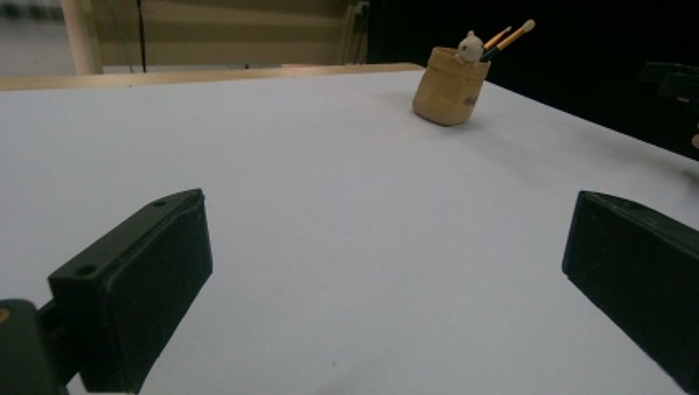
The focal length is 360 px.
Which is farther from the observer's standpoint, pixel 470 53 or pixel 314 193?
pixel 470 53

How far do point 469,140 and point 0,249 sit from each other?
402 millimetres

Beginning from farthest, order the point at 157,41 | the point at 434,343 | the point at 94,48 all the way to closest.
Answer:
1. the point at 157,41
2. the point at 94,48
3. the point at 434,343

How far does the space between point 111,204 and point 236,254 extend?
0.086 m

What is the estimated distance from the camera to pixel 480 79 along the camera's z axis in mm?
421

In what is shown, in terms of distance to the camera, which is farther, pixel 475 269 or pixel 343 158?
pixel 343 158

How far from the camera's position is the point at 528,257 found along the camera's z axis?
0.249 metres

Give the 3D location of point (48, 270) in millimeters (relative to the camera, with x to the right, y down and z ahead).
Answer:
(-142, 35, 168)

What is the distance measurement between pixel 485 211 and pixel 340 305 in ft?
0.530

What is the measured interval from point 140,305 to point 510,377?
0.550ft

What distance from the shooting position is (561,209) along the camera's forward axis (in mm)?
317

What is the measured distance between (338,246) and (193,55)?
1585mm

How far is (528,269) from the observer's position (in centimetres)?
23.8

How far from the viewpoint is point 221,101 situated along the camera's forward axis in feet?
1.232

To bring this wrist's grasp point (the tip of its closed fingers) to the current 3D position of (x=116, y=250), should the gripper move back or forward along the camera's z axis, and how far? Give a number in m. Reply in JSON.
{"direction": "back", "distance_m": 0.052}

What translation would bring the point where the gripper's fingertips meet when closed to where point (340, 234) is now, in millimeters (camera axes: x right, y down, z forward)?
(-15, 16, 118)

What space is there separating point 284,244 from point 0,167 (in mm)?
186

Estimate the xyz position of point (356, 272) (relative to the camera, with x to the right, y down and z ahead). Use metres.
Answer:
(0.004, 0.043, 0.206)

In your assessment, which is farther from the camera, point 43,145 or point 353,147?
point 353,147

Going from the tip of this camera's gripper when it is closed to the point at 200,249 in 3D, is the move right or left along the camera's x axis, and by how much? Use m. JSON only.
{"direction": "left", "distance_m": 0.046}

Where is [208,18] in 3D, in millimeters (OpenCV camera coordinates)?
(-584, -741, 1472)

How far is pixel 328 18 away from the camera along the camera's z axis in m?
1.843

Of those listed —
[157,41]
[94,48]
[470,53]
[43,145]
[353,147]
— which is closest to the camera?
[43,145]

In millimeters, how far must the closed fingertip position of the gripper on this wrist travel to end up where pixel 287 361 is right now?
84

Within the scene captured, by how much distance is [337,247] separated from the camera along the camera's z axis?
221 mm

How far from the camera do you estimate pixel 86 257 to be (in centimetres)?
6.0

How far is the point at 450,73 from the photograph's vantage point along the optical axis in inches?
16.08
